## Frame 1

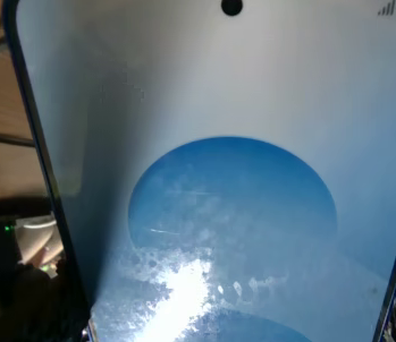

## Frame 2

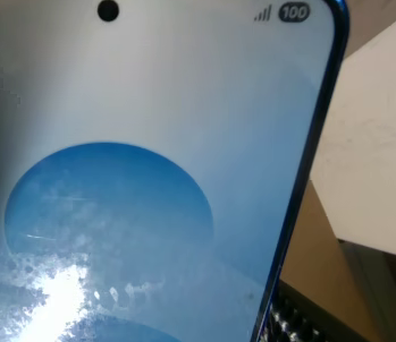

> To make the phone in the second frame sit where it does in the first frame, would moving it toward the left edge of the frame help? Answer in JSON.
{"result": "no"}
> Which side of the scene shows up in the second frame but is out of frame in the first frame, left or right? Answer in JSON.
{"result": "right"}
